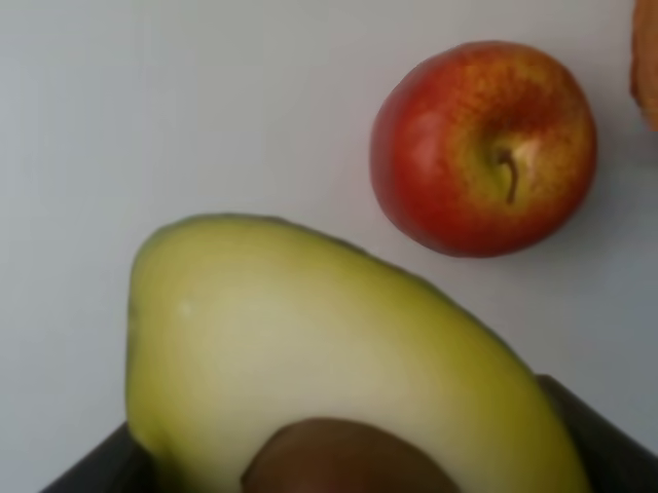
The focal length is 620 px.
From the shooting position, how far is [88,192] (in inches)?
10.36

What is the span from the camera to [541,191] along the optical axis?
0.214 m

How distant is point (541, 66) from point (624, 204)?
0.110m

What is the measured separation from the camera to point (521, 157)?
213mm

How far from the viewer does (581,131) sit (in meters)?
0.213

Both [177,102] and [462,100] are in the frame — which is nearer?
[462,100]

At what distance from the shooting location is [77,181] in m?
0.262

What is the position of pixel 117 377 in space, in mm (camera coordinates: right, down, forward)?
(-91, 58, 273)

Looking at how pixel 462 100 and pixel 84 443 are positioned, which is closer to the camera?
pixel 462 100

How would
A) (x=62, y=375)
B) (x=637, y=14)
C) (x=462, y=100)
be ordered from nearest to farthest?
(x=462, y=100)
(x=637, y=14)
(x=62, y=375)

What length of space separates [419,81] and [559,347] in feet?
0.494

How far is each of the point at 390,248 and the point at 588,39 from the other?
12.6 centimetres

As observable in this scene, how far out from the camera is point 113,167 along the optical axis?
263 mm

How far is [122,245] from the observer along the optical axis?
0.267 metres

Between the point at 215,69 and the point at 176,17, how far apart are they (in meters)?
0.025

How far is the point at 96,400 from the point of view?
27.4 cm

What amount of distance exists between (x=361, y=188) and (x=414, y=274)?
0.046 m

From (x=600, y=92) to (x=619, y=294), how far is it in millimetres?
92

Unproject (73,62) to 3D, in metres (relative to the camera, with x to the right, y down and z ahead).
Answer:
(-0.103, -0.074, 0.257)

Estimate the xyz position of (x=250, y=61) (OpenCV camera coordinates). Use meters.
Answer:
(-0.032, -0.077, 0.264)

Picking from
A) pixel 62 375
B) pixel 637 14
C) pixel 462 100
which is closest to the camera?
pixel 462 100

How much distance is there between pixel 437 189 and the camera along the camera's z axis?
21.1 centimetres

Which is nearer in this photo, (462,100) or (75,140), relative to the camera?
(462,100)
